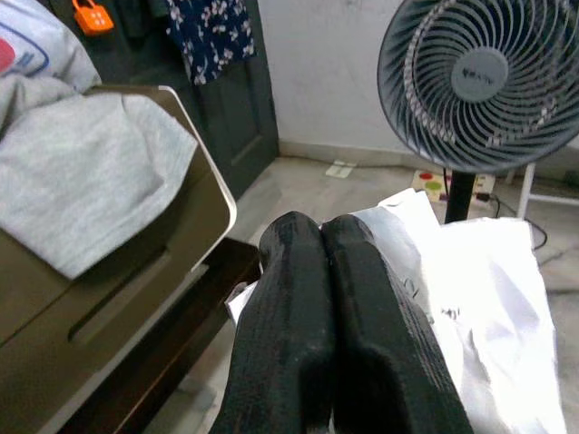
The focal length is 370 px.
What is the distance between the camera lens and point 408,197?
0.369 ft

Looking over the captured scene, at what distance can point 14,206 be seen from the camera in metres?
0.29

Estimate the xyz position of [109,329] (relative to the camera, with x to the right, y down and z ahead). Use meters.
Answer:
(-0.178, 0.111, 0.362)

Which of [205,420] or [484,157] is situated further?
[205,420]

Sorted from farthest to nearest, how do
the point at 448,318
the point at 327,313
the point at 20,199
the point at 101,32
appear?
the point at 101,32 → the point at 20,199 → the point at 448,318 → the point at 327,313

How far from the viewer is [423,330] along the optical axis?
0.06 meters

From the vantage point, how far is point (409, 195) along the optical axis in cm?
11.3

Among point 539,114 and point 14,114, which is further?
point 539,114

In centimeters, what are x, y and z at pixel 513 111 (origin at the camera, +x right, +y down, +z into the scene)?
(27.2, -12.8, 44.4)

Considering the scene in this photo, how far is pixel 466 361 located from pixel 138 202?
0.32 m

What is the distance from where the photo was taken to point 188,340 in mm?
494

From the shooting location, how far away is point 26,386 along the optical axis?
1.008ft

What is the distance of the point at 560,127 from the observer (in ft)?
1.39

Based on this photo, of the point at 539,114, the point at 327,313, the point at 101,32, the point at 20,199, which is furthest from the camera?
the point at 101,32

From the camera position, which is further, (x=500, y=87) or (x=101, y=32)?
(x=101, y=32)

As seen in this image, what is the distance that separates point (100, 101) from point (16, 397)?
0.27 metres

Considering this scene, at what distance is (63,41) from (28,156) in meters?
0.23

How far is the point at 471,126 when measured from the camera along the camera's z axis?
475mm

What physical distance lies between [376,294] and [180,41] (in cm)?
101.5

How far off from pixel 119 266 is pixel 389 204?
0.33 metres

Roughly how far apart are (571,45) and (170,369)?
0.59 metres

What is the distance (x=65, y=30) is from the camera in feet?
1.52

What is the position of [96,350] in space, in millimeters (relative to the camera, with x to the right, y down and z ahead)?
(-186, 128, 353)
